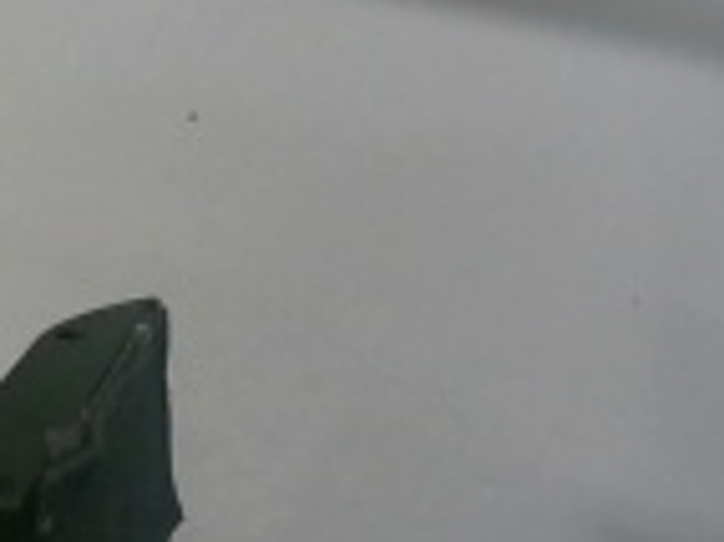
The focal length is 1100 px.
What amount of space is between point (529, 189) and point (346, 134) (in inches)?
1.06

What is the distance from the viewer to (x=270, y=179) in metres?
0.15

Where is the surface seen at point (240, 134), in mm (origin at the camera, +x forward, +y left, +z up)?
(157, 17, 19)

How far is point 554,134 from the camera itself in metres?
0.16

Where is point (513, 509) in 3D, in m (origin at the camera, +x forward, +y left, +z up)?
(0.123, -0.017, -0.027)

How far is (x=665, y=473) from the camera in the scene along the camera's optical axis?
0.12m

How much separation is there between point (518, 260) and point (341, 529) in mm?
43

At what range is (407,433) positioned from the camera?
0.13 metres

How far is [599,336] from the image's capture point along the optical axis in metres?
0.14

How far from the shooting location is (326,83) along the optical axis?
162mm

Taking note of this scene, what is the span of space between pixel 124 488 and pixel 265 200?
0.07m

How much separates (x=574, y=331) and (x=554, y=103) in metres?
0.04

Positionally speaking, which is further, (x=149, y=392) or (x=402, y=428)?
(x=402, y=428)

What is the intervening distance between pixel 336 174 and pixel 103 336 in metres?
0.07

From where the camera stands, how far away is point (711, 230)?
0.14 m

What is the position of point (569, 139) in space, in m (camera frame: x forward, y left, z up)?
(0.155, -0.029, 0.018)

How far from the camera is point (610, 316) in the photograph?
138mm

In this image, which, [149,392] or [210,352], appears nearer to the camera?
[149,392]

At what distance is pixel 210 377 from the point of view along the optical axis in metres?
0.13

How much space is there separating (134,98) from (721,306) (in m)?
0.09
